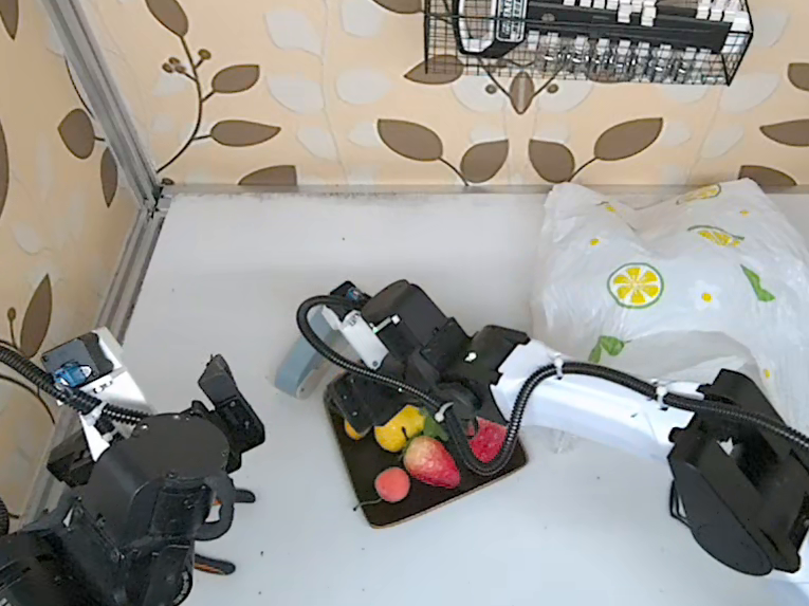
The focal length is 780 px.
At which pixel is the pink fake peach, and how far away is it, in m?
(393, 483), 0.884 m
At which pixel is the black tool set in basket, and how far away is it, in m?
(496, 14), 0.861 m
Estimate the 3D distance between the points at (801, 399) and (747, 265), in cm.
16.6
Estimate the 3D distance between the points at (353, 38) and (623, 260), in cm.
46.8
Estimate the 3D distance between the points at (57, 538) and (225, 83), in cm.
78.7
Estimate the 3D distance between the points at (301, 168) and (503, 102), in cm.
34.1
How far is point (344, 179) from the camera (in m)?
1.25
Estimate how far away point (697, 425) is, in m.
0.57
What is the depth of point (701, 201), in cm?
105.8
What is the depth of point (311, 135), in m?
1.19
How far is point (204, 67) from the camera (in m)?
1.09
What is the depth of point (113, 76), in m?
1.10
